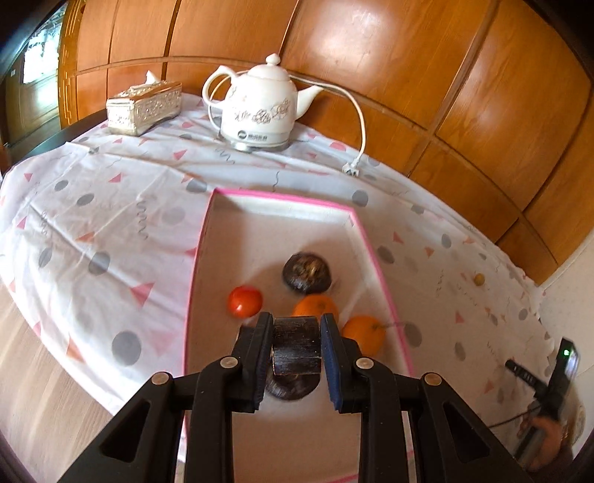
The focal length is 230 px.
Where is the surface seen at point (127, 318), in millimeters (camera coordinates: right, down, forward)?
(-148, 53, 157)

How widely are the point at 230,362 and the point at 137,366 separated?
0.135 meters

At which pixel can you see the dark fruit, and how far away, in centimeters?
[293,386], 14.6 centimeters

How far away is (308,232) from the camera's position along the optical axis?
28.7 cm

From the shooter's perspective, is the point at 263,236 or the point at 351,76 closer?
the point at 263,236

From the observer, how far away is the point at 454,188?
45.9cm

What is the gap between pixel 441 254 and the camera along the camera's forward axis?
0.380m

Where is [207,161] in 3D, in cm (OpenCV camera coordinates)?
(-14.5, -16.2, 33.3)

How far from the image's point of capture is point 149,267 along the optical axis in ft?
0.643

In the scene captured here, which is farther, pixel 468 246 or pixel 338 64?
pixel 468 246

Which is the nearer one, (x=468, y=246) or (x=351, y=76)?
(x=351, y=76)

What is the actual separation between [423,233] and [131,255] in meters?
0.472

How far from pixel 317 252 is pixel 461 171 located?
1.519 feet

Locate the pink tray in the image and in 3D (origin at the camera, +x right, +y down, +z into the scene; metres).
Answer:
[362,239], at (0.083, -0.024, 0.270)

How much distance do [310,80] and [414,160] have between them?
307 mm

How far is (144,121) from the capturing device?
1.152 ft

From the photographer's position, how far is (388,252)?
12.48 inches

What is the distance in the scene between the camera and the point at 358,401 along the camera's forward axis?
0.061m

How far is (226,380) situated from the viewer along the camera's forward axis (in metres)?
0.064
